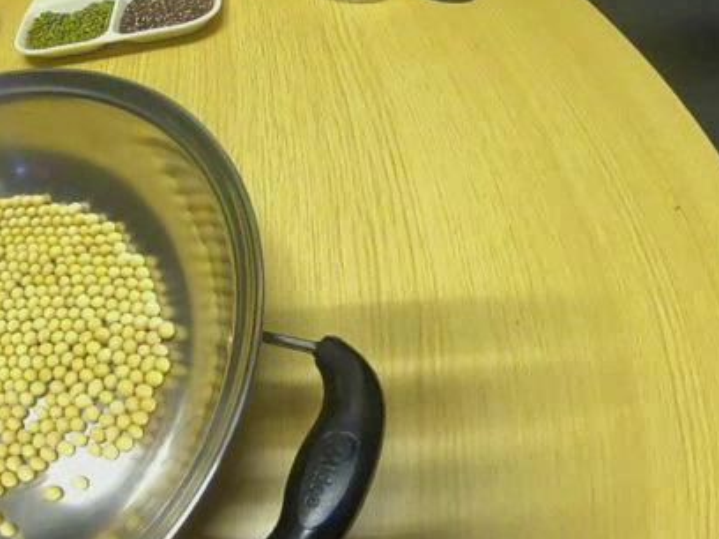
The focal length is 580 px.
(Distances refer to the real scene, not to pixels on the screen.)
How much is the distance from the spot at (60, 129) to the spot at (501, 476)? A rough figure will do.
Approximately 10 inches.
Range to the spot at (281, 485)? A rough figure will do.
Approximately 8 inches.
The spot at (429, 192) vs the spot at (60, 129): is the first one nearer the camera?
No.
Do you think the spot at (425, 460) or the spot at (485, 78) is closer to the camera?
The spot at (425, 460).
